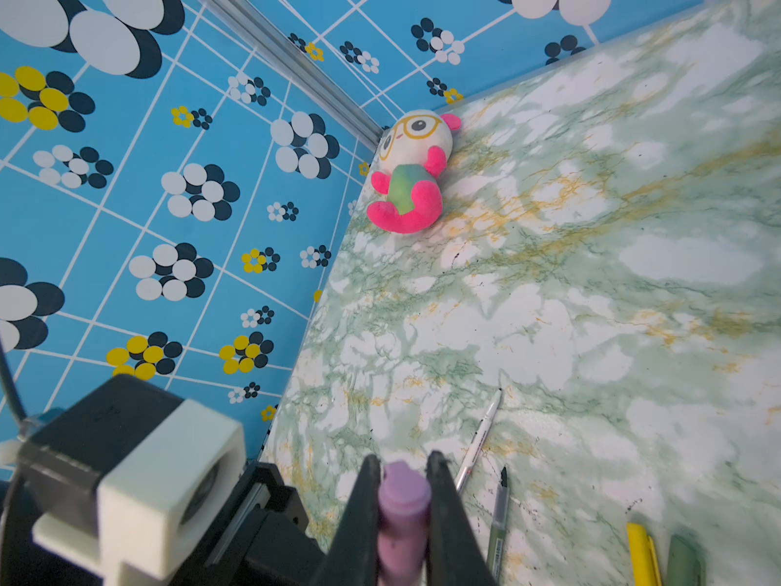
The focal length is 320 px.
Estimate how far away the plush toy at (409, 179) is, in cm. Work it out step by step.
True size ~ 18.0 cm
Opposite edges: (398, 232), (425, 110)
Size in pixels = sqrt((425 - 398)**2 + (232 - 110)**2) = 125 px
Depth = focal length * true size / size in pixels = 320 * 18.0 / 125 = 46.1 cm
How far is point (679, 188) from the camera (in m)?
0.276
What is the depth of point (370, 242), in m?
0.598
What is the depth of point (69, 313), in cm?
49.0
